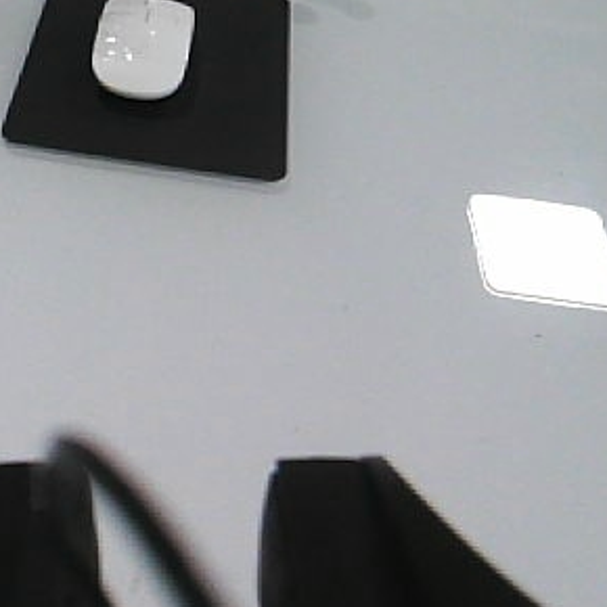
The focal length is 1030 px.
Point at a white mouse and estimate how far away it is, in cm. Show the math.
Position in the image: (145, 32)
Edge pixels: (94, 39), (187, 55)
Apparent size = √((187 − 94)² + (55 − 39)²) = 94 px
True size ≈ 5.7 cm
Distance = focal length × true size / apparent size = 1030 × 5.7 / 94 = 62.5 cm
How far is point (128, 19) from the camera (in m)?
0.639
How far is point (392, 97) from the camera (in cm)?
65.4
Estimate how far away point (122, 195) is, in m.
0.558
